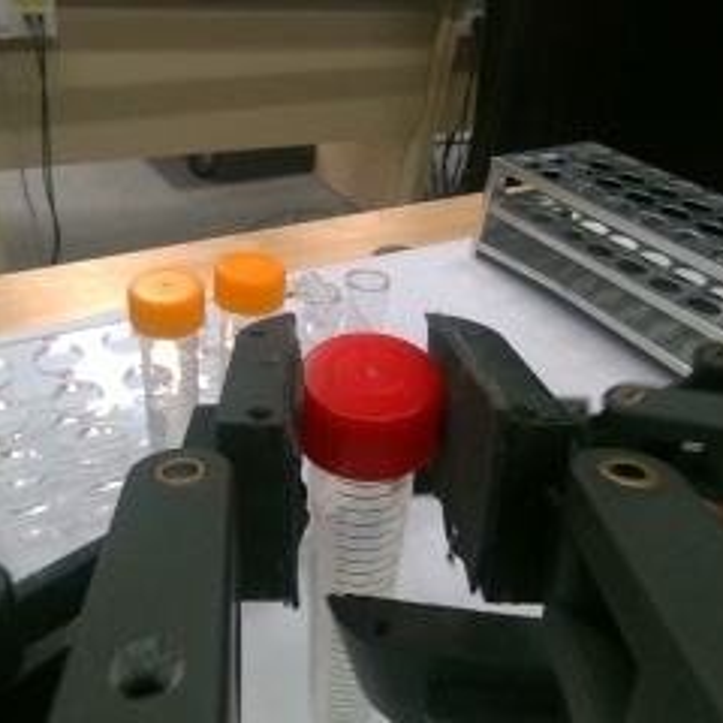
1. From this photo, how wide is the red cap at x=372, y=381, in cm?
1.9 cm.
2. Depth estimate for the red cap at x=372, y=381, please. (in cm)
9.9 cm.
